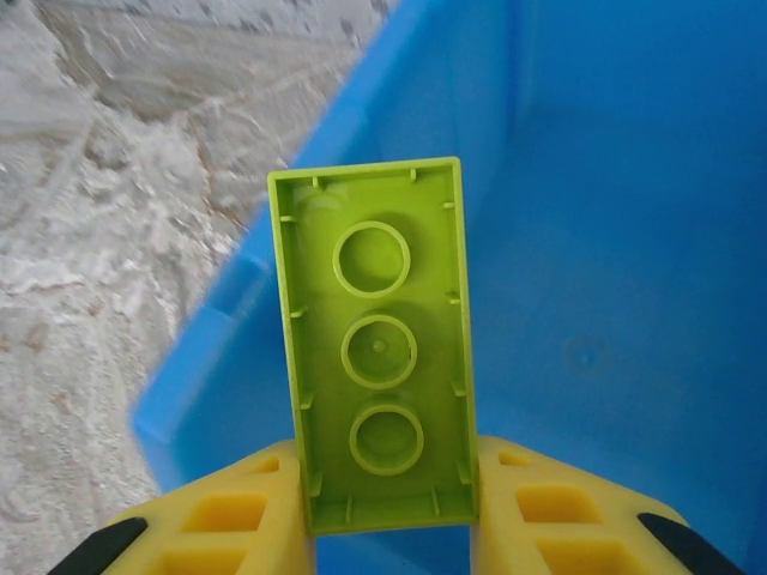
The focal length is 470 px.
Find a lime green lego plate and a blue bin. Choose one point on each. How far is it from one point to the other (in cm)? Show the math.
Lime green lego plate: at (372, 242), depth ~ 8.0 cm
Blue bin: at (603, 122), depth ~ 21.1 cm
Offset in the image plane ~ 12.2 cm
Depth offset = 21.1 - 8.0 = 13.1 cm
Total distance = sqrt(offset in the image plane**2 + depth offset**2) = sqrt(12.2**2 + 13.1**2) = 17.9 cm
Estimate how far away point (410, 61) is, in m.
0.112
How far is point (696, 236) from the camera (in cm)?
18.6
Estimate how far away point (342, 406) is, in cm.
8.2
